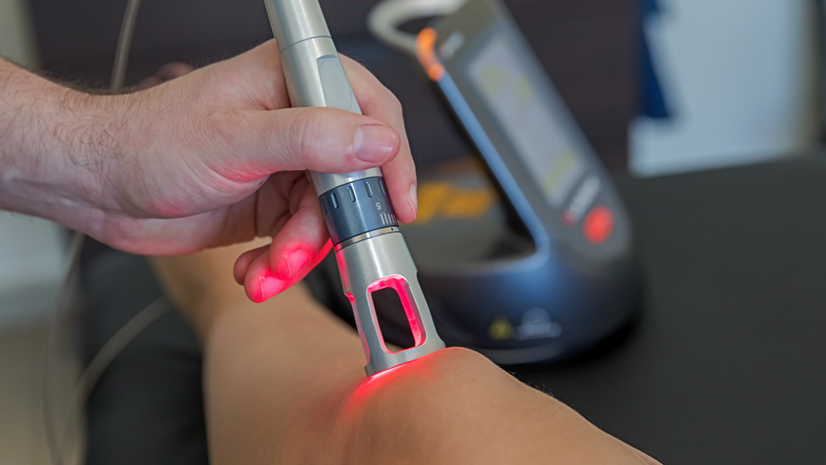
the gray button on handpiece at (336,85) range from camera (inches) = 15.9
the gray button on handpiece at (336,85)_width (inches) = 0.4
